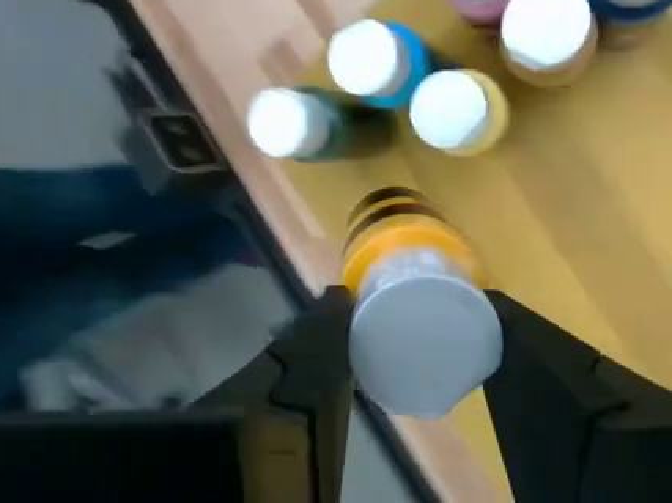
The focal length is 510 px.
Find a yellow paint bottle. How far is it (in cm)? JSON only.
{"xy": [427, 330], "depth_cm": 8.5}
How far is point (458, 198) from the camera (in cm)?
28.0
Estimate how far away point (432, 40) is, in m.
0.272
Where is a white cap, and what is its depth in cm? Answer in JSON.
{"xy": [546, 18], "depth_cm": 15.8}
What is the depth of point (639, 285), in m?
0.253
